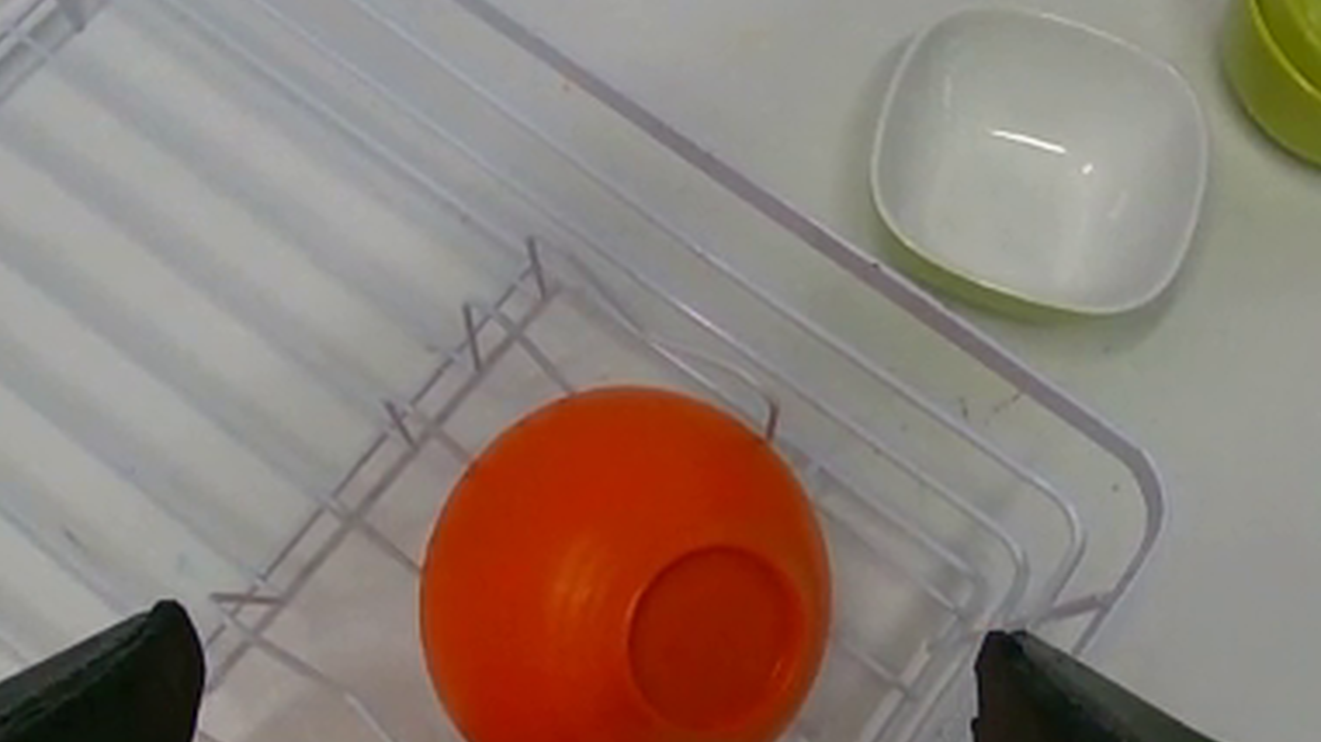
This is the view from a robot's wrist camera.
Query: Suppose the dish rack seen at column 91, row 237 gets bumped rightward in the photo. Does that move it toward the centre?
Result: Yes.
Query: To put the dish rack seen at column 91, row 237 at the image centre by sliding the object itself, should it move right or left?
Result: Right.
